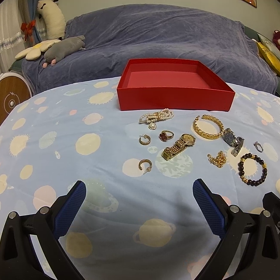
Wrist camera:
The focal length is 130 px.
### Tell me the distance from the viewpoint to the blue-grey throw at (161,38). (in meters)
Looks like 0.90 m.

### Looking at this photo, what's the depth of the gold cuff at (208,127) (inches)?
Estimated at 9 in.

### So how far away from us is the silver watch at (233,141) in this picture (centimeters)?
18 cm from the camera.

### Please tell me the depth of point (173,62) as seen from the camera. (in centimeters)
39 cm from the camera.

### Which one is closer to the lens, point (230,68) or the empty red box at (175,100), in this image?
The empty red box at (175,100) is in front.

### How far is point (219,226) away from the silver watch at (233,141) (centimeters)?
The distance is about 17 cm.

